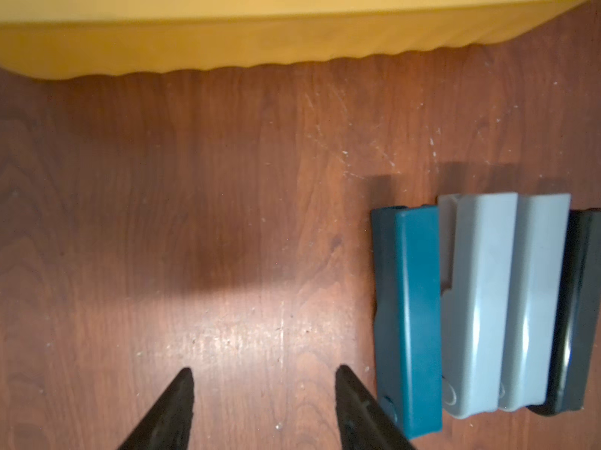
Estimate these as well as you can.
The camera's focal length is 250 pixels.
Q: How far away from the fingertips is the yellow storage box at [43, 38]?
1. 5.1 inches
2. 8.5 inches
A: 1
